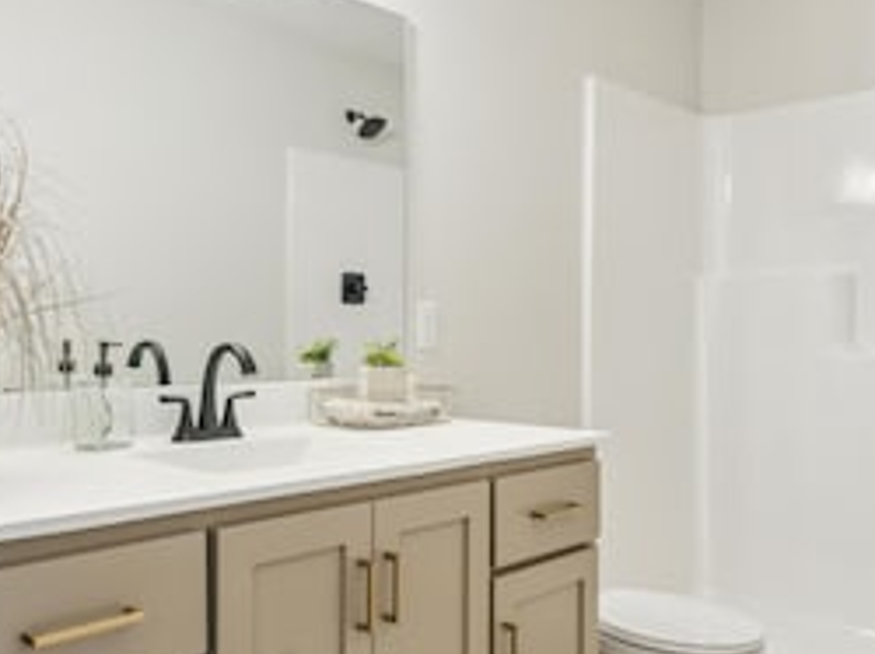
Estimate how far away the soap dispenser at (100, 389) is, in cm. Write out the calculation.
Endpoints: (96, 342), (103, 451)
Real size ≈ 20.3 cm
Size in pixels = sqrt((103 - 96)^2 + (451 - 342)^2) = 109 px
Focal length ≈ 880 px
Depth = focal length * real size / size in pixels = 880 * 20.3 / 109 = 163.9 cm
